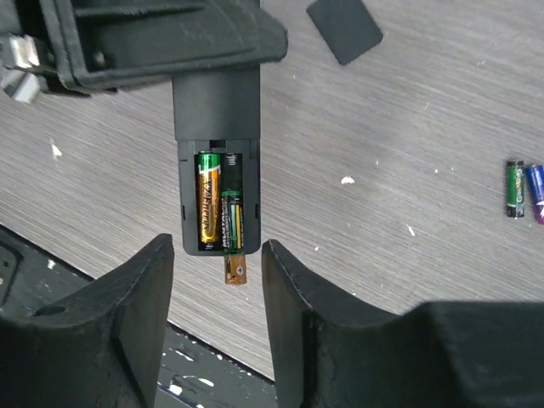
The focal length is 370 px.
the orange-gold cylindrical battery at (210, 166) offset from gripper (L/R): 0.3 cm left
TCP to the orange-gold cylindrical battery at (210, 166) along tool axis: 3.5 cm
